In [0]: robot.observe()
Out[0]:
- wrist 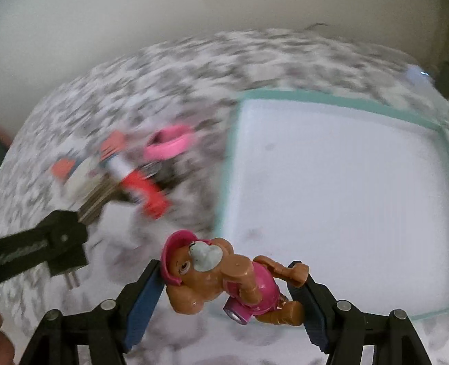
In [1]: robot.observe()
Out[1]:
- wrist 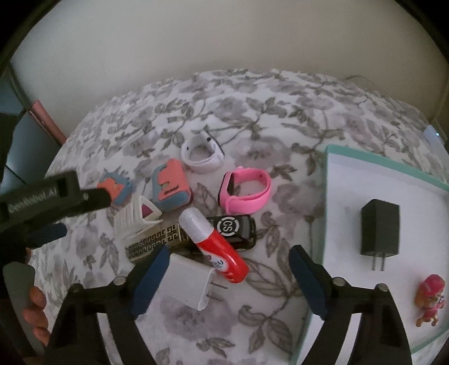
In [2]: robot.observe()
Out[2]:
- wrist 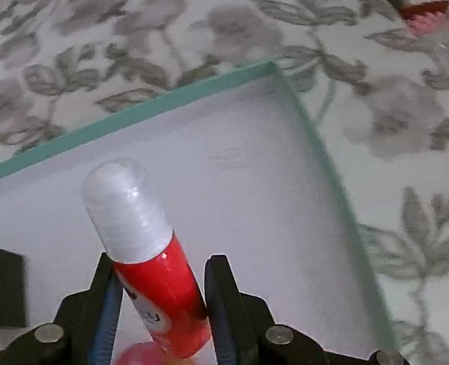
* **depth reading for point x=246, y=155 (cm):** 23
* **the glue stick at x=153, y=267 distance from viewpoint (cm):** 9
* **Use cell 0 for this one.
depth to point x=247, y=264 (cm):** 8
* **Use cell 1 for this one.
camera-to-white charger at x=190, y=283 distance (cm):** 13
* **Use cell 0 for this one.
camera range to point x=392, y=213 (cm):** 16
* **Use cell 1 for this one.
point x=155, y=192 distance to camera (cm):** 17
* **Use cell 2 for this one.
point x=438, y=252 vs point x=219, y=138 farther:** point x=219, y=138
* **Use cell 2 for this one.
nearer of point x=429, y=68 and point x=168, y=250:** point x=168, y=250
